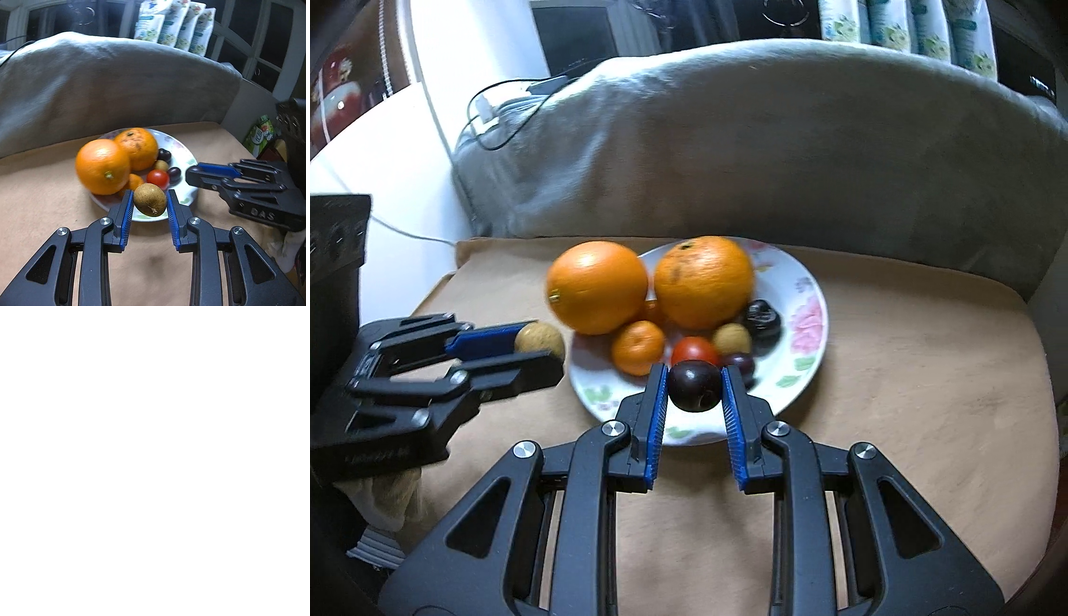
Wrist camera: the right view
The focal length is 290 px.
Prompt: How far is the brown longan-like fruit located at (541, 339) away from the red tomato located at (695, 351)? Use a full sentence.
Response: The vector from the brown longan-like fruit located at (541, 339) to the red tomato located at (695, 351) has a length of 8.7 cm.

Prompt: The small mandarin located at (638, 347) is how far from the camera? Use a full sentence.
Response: The small mandarin located at (638, 347) appears at a camera distance of 18.2 cm.

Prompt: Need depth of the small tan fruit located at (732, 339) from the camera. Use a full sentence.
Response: The small tan fruit located at (732, 339) sits 17.8 cm from the camera.

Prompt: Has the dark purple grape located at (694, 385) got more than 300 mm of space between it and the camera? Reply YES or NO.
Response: NO.

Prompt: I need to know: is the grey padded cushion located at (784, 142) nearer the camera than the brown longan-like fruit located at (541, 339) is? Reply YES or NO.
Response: NO.

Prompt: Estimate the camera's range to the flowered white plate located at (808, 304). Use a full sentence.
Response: The camera is separated from the flowered white plate located at (808, 304) by 18.3 cm.

